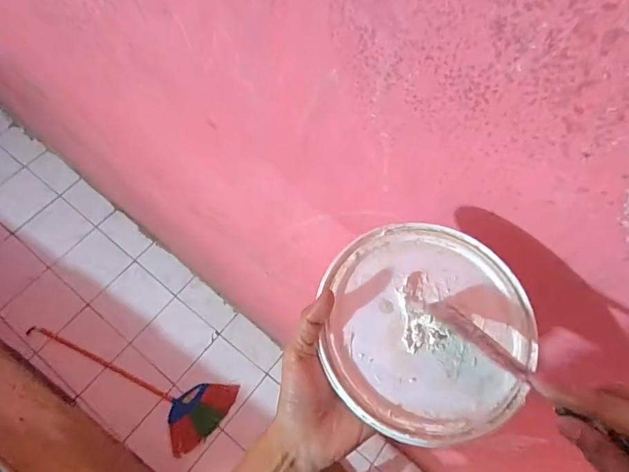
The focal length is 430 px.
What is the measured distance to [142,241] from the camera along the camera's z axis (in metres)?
2.398

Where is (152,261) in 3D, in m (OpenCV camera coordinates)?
(-0.880, 0.137, 2.330)

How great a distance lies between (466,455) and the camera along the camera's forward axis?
1720mm

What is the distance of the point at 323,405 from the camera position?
323 millimetres

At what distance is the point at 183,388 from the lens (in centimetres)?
206.6

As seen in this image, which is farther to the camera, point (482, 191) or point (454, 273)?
point (482, 191)

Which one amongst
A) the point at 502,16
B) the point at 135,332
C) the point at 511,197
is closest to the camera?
the point at 502,16

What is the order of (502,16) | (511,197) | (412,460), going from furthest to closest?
(412,460), (511,197), (502,16)

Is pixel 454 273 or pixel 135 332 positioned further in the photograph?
pixel 135 332

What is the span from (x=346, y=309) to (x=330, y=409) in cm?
8.0

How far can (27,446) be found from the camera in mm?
1438

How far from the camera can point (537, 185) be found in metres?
0.373

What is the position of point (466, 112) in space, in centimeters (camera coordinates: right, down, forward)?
(13.1, -10.6, 36.8)

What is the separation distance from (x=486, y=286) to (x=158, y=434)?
200.5 centimetres

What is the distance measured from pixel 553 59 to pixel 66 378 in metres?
2.402

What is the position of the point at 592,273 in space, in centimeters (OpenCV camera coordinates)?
(26.3, 3.6, 40.7)

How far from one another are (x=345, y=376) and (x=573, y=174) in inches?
9.44

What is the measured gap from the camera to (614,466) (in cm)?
25.2

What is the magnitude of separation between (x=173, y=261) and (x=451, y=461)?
5.367ft

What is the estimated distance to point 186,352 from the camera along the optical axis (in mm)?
2139

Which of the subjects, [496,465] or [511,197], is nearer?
[511,197]

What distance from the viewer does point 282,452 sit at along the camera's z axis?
1.060 ft

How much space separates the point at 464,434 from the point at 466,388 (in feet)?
0.113
